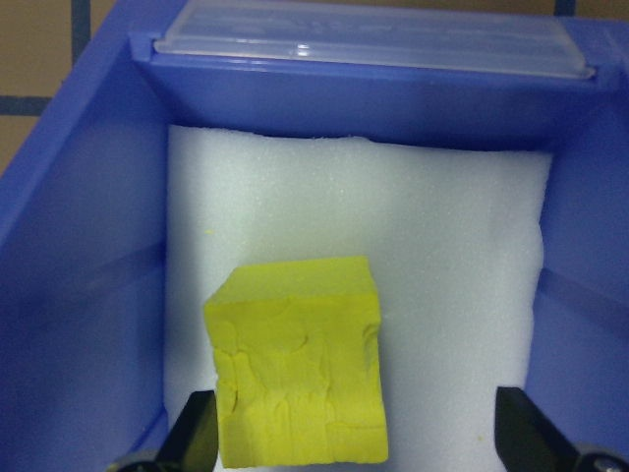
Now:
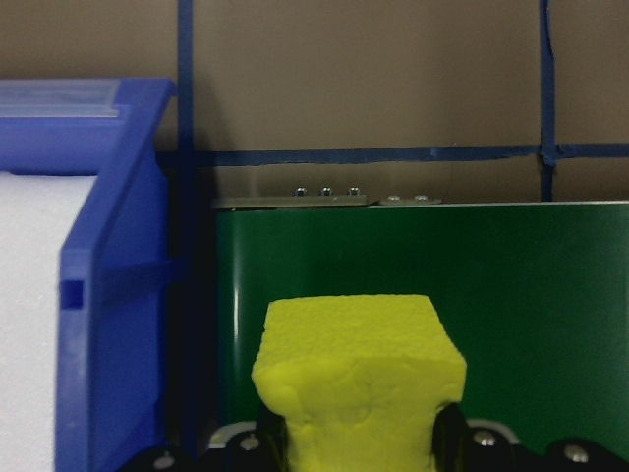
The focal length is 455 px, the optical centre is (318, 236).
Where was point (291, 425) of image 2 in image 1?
moved
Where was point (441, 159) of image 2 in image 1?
out of view
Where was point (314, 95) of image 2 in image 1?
out of view
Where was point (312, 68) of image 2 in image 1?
out of view
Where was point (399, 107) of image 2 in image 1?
out of view
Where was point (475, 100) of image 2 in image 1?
out of view
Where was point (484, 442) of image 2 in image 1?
on the gripper
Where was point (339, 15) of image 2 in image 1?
out of view
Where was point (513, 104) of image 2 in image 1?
out of view
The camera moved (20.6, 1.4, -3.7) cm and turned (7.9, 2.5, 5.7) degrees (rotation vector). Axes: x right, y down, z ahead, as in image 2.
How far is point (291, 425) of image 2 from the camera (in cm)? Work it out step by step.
In image 1: it moved, so can't triangulate
Depth ≈ 12.3 cm
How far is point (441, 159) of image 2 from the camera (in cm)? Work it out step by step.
In image 1: out of view, so can't triangulate
Depth ≈ 27.4 cm
